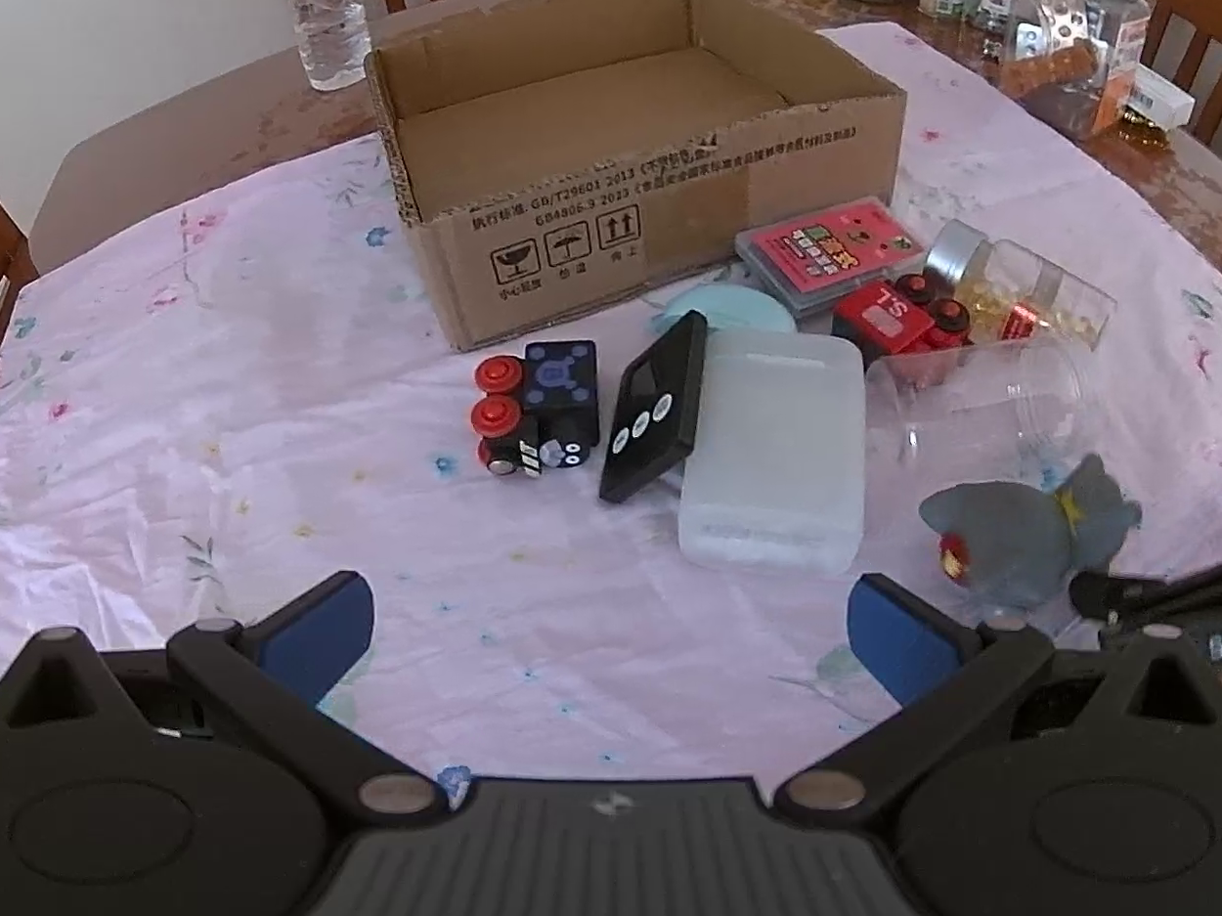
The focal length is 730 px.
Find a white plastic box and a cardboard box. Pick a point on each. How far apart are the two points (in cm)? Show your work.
White plastic box: at (774, 471), depth: about 24.0 cm
Cardboard box: at (519, 157), depth: about 42.3 cm
Gap across the image: about 20.5 cm
Depth gap = 42.3 - 24.0 = 18.3 cm
Total distance = sqrt(gap across the image^2 + depth gap^2) = sqrt(20.5^2 + 18.3^2) = 27.5 cm
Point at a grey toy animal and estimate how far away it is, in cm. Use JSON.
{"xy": [1013, 545], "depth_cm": 20.9}
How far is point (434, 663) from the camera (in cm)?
23.9
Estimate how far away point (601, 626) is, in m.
0.246
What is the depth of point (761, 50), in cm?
43.5
